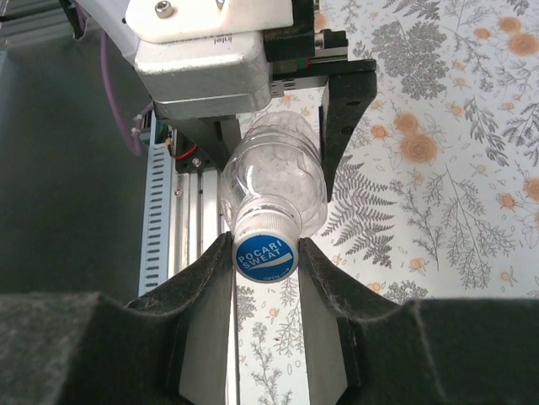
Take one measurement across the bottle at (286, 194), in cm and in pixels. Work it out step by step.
Real size ≈ 6.0 cm
Edges: (222, 206), (325, 188)
Size in pixels = sqrt((325 - 222)^2 + (206 - 188)^2) = 105 px
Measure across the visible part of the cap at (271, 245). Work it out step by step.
Real size ≈ 2.6 cm
Edges: (233, 244), (297, 247)
Size in pixels = sqrt((297 - 233)^2 + (247 - 244)^2) = 64 px
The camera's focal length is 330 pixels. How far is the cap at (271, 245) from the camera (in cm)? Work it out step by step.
Depth = focal length * real size / size in pixels = 330 * 2.6 / 64 = 13.4 cm
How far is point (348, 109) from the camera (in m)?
0.167
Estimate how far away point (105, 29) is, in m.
0.362
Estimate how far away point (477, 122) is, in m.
0.433
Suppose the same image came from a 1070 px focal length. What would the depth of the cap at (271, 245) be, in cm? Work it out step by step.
Depth = focal length * real size / size in pixels = 1070 * 2.6 / 64 = 43.5 cm
